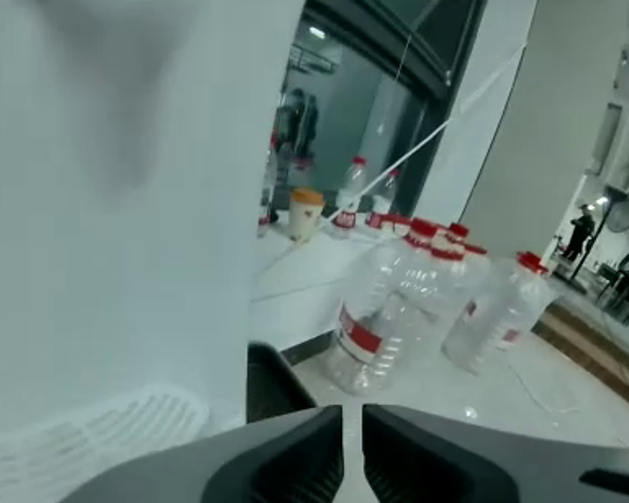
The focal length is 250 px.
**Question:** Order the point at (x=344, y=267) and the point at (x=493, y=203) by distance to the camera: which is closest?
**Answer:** the point at (x=344, y=267)

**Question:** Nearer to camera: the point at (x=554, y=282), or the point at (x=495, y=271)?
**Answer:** the point at (x=495, y=271)

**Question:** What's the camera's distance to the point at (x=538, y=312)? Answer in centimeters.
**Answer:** 64.9 centimeters

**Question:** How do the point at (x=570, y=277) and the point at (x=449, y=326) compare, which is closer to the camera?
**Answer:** the point at (x=449, y=326)

